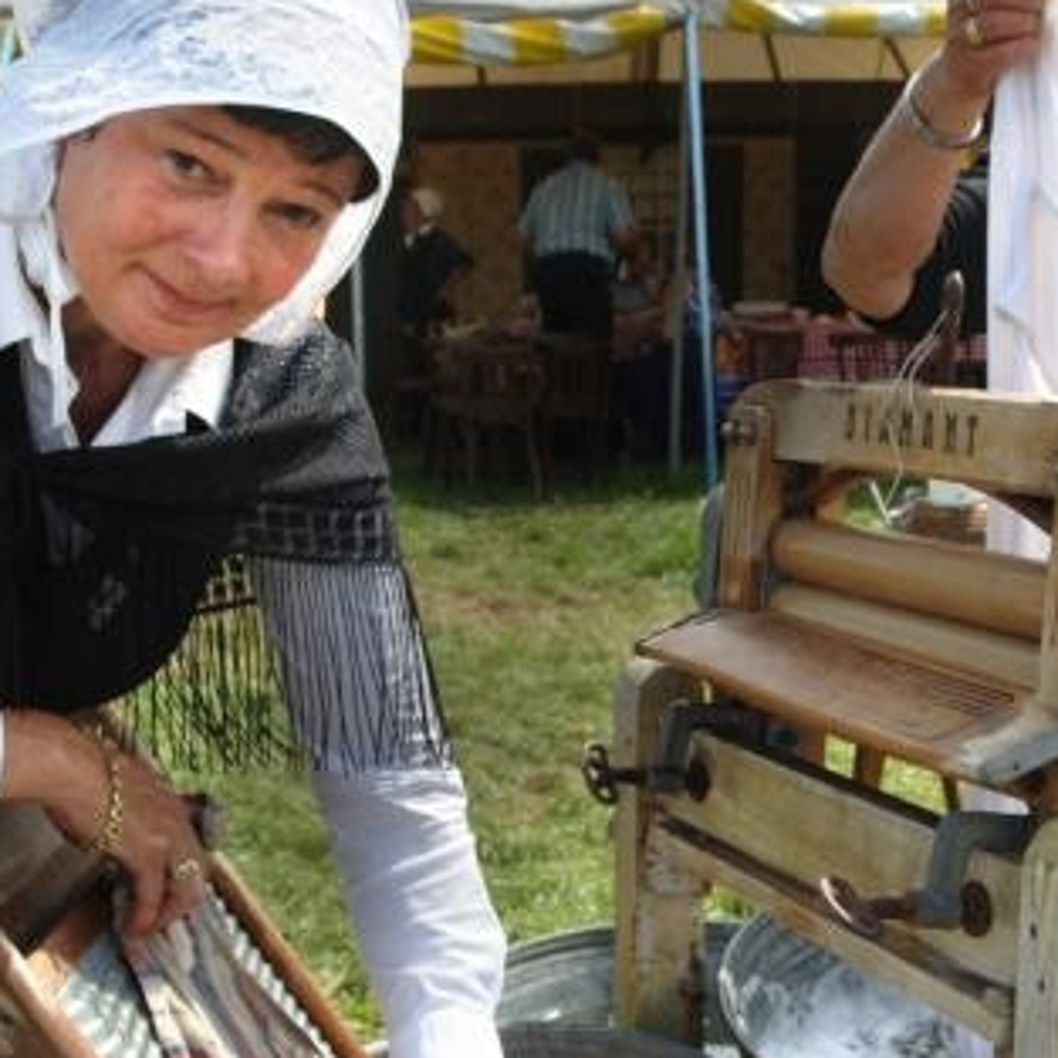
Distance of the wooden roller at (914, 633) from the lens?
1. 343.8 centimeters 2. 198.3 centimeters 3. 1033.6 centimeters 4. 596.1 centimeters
2.

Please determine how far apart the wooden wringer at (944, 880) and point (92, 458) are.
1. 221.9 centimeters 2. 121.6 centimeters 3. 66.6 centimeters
3.

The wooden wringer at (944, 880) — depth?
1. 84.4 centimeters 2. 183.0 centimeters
2.

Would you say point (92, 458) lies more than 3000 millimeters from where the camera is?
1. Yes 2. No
2.

